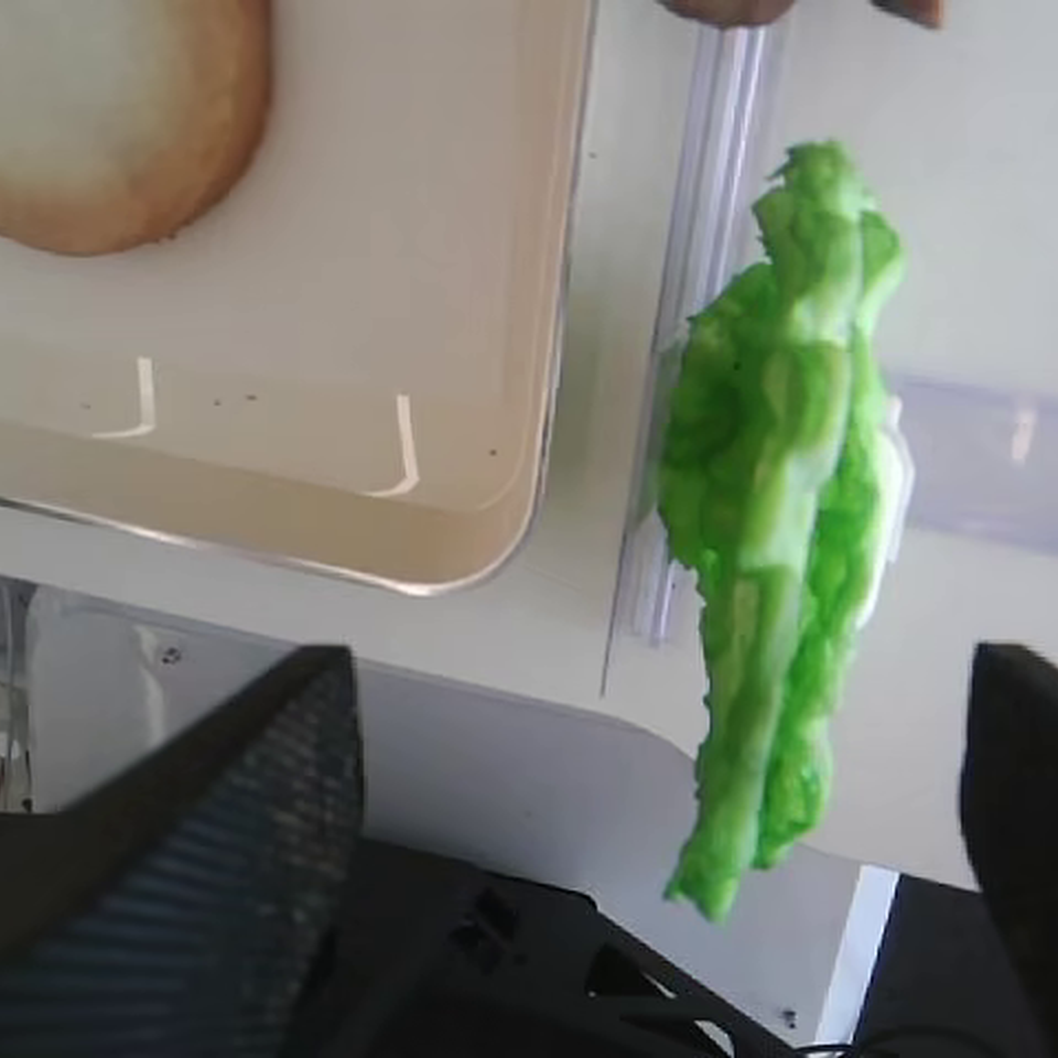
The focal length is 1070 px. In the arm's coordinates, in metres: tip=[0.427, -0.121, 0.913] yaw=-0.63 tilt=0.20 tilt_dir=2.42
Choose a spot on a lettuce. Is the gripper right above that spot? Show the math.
Lettuce: pixel (779, 508)
Where the gripper would land: (769, 409)
Offset right in the picture ≈ 0.012 m
Offset up in the picture ≈ 0.022 m (measured parallel to the ground, though from here the point appears below the landing spot)
Picture right, in the arm's axes = (cos(yaw), sin(yaw)) = (cos(-0.63), sin(-0.63)) = (0.808, -0.589)
Picture up, in the arm's axes = (-sin(yaw), cos(yaw)) = (0.589, 0.808)
Move = offset right · picture right + offset up · picture up = 0.012 · (0.808, -0.589) + 0.022 · (0.589, 0.808) = (0.023, 0.011) m
New position = tip + move = (0.427, -0.121) + (0.023, 0.011) = (0.450, -0.110) m
Length of the move = √(0.023² + 0.011²) = 0.025 m
Lined up (within 0.02 m)? 0.025 ≥ 0.02, so no
